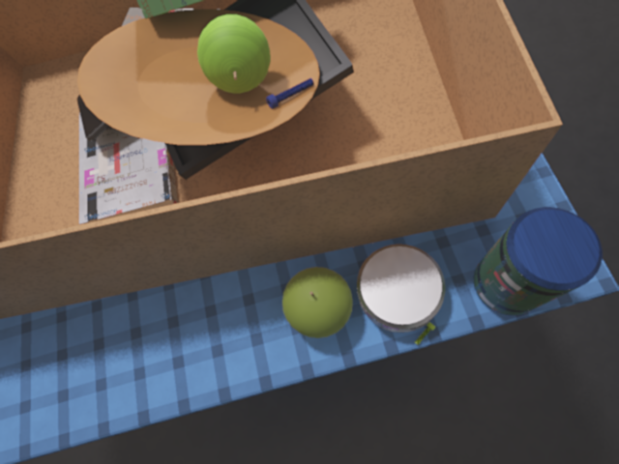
Question: distance from camera to the book near column 123, row 175? Tell me briefly.
Answer: Maybe 50.7cm.

Question: Depth estimate for point column 415, row 358, please. Tell me briefly.
Answer: Around 110.6cm.

Question: How big is the depth gap between the can near column 400, row 288 and point column 549, row 273? Tell me briefly.
Answer: Around 9.8cm, I think.

Question: How far does the book near column 123, row 175 sit from the plate near column 173, row 89? Tell me briefly.
Answer: 15.4cm

Question: Could you estimate how far the plate near column 173, row 89 is from the camera? Tell me briefly.
Answer: Somewhere near 41.0cm.

Question: Which one is more in the foreground, the bolt near column 288, row 94 or point column 154, row 147? Tell me briefly.
Answer: The bolt near column 288, row 94 sits closer.

